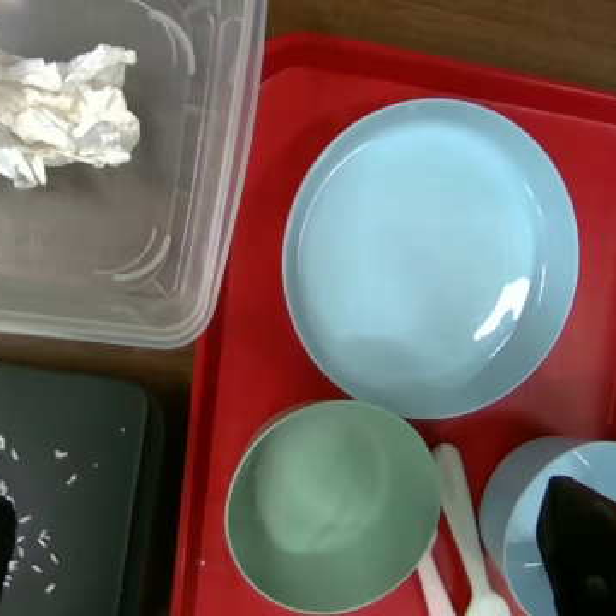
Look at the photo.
Prompt: how wide the light blue plate at (433, 245) is? Tell me briefly.
Response: I'd say 18 centimetres.

Prompt: How far does the light blue plate at (433, 245) lie from the point of view of this shot? Tell me briefly.
Response: It's about 34 centimetres away.

